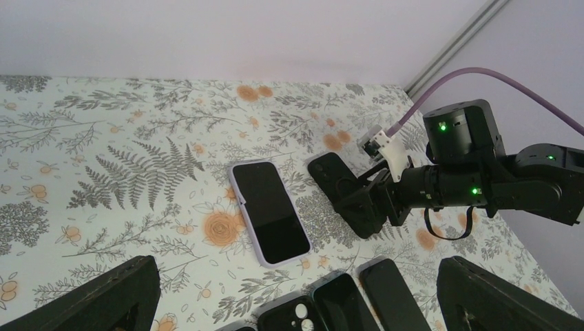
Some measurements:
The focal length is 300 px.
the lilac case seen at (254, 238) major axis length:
15.1cm.
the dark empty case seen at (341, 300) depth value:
37.8cm.
